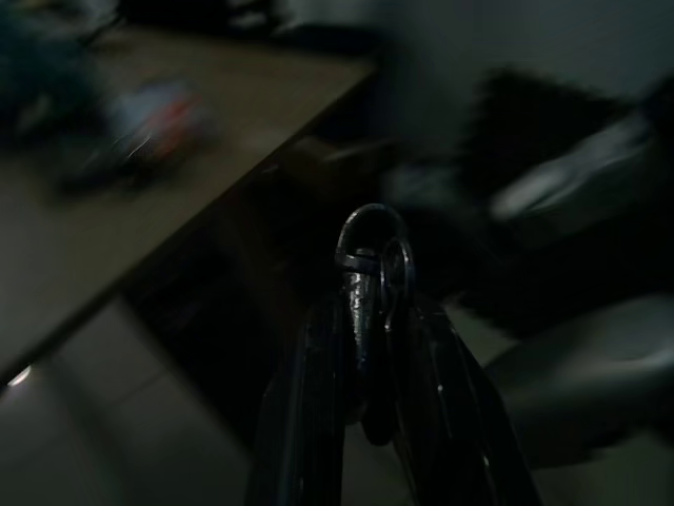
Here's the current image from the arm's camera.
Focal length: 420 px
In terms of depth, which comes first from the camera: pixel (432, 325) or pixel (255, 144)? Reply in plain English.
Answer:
Looking at pixel (432, 325) and pixel (255, 144), the camera sits closer to pixel (432, 325).
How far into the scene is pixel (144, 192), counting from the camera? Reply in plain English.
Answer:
The picture puts pixel (144, 192) at a depth of 11.7 in.
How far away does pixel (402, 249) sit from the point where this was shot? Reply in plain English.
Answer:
The z-distance from the camera to pixel (402, 249) is 3.6 in.
